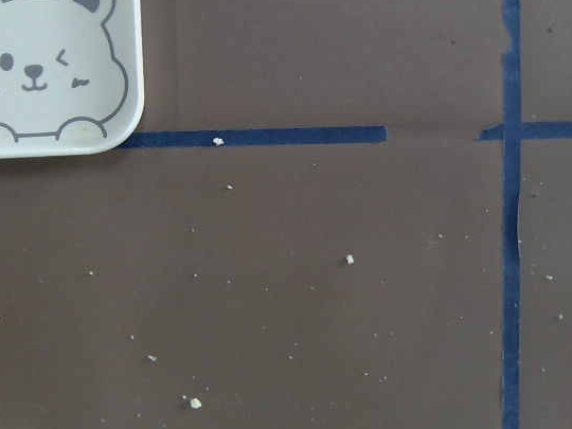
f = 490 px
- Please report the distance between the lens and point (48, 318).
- Roughly 31.3 cm
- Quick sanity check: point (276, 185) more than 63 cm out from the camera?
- No
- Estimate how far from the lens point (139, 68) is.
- Roughly 29.8 cm
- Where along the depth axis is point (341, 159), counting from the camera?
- Roughly 29.0 cm
